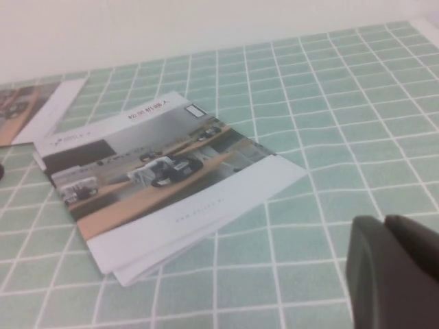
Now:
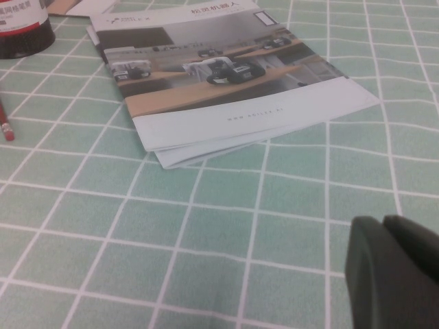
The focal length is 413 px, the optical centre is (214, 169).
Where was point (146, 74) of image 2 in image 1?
[94, 191]
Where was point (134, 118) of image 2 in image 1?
[87, 241]
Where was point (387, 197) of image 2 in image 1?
[328, 267]
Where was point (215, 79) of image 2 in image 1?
[158, 182]
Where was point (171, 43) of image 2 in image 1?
[114, 153]
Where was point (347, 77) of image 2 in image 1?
[275, 154]
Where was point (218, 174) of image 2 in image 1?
[175, 280]
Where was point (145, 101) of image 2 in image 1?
[97, 220]
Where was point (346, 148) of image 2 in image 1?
[285, 225]
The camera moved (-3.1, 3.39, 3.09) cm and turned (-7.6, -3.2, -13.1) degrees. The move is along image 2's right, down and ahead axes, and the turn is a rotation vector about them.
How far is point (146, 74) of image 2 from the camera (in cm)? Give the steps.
Same point in image 1: (94, 191)
Lens distortion: small
With the camera's turn undone = (94, 191) rotated by (7.6, 3.2, 13.1) degrees = (122, 112)
Shift in y = 112 - 74 = 38 px
Pixels from centre = 112 - 169 = -57 px
Depth = (focal length × move down - pixels from centre × move ahead) / shift = (413 × 3.39 - (-57) × 3.09) / 38 = (1400.07 - (-176.13)) / 38 = 1576.2 / 38 = 41.5 cm
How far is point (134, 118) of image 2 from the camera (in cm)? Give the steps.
Same point in image 1: (87, 241)
Lens distortion: small
With the camera's turn undone = (87, 241) rotated by (7.6, 3.2, 13.1) degrees = (106, 158)
Shift in y = 158 - 118 = 40 px
Pixels from centre = 158 - 169 = -11 px
Depth = (focal length × move down - pixels from centre × move ahead) / shift = (413 × 3.39 - (-11) × 3.09) / 40 = (1400.07 - (-33.99)) / 40 = 1434.06 / 40 = 35.9 cm
